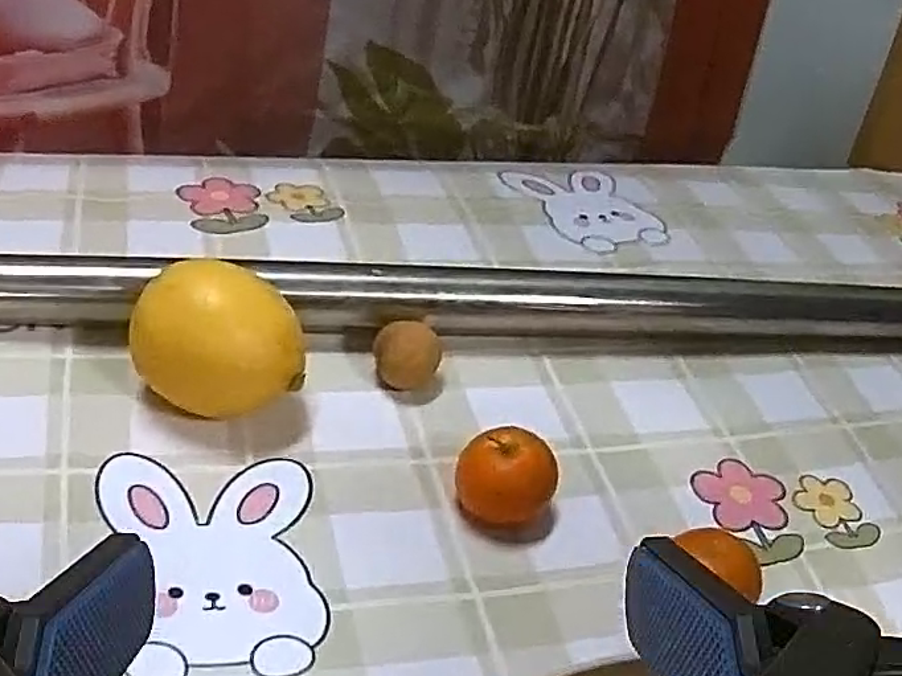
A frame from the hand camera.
Prompt: If a visual-servo error is the orange @ (504, 471)'s pixel position minus the lemon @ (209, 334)'s, does the x part of that error point right or left?
1: left
2: right
Response: 2

Prompt: Of the two upright gridlines in a rule-of-thirds overlay, which one, right or left, is more distant from the lemon?
1: left
2: right
Response: 2

Prompt: If the robot collected items in top-down order as shown in the photo, which of the orange @ (504, 471) or the lemon would be collected later?
1: the lemon
2: the orange
Response: 2

Prompt: In a top-to-bottom list of what's in the photo, would the orange @ (504, 471) be placed ahead of the lemon?
1: no
2: yes
Response: 1

